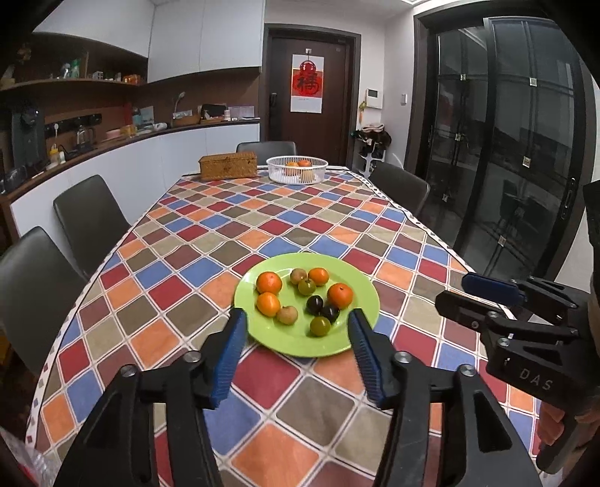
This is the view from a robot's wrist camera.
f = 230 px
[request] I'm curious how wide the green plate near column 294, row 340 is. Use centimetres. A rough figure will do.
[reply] 21 centimetres
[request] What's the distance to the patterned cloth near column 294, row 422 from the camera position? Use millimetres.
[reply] 200 millimetres
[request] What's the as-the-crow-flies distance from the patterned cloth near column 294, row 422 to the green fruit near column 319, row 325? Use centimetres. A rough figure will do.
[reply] 13 centimetres
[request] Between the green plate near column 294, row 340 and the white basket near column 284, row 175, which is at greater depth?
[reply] the white basket
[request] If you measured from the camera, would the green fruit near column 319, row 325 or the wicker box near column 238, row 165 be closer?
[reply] the green fruit
